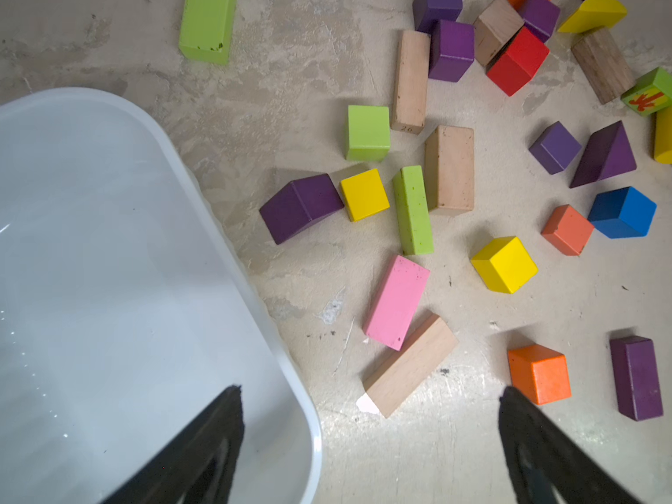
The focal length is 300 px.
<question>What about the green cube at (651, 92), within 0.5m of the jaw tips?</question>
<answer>yes</answer>
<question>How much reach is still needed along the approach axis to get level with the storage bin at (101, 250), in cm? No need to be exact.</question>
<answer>11cm in the pointing direction.</answer>
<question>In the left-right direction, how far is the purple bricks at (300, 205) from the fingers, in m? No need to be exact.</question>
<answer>Close to 0.05m left.</answer>
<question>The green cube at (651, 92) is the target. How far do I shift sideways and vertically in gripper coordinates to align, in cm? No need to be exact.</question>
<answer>You'd move 25cm right and 7cm up.</answer>
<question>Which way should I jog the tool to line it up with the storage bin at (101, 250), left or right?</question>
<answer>Left, I think.</answer>
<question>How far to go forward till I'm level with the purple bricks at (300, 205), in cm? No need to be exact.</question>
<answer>12cm from the fingertips.</answer>
